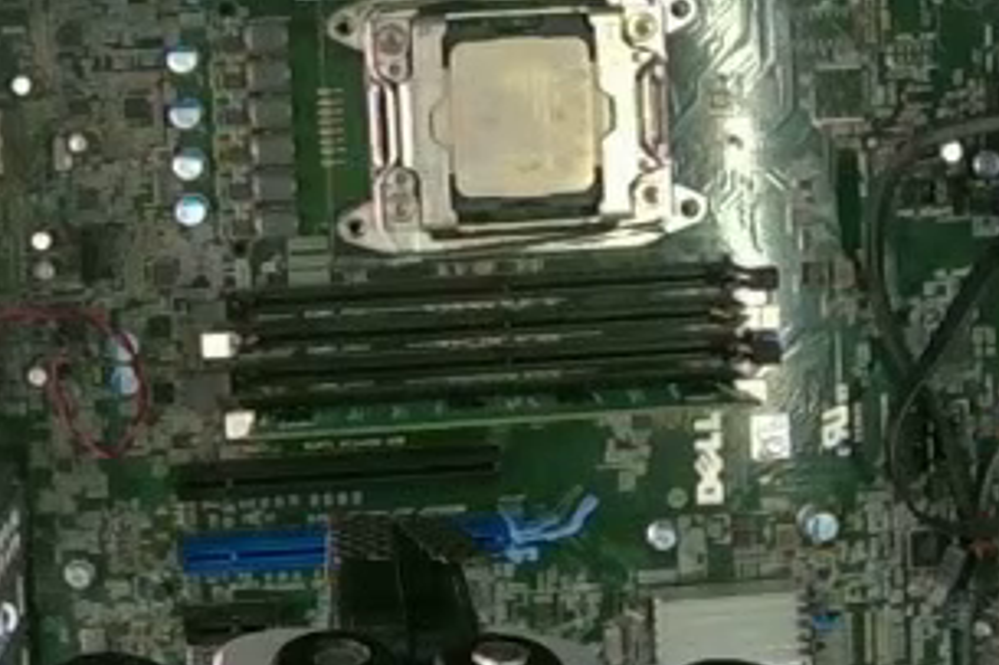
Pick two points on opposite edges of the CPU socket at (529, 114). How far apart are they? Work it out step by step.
Physical size ≈ 8.3 cm
Opposite edges: (371, 125), (668, 106)
Size in pixels = sqrt((668 - 371)^2 + (125 - 106)^2) = 298 px
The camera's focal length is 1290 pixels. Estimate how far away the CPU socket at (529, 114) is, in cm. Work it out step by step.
Distance from the camera = focal length * physical size / size in pixels = 1290 * 8.3 / 298 = 35.9 cm
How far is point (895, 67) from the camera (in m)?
0.36
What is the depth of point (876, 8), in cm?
36.2
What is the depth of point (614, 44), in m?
0.35
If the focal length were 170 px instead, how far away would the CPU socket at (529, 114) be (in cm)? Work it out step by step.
Distance from the camera = focal length * physical size / size in pixels = 170 * 8.3 / 298 = 4.7 cm
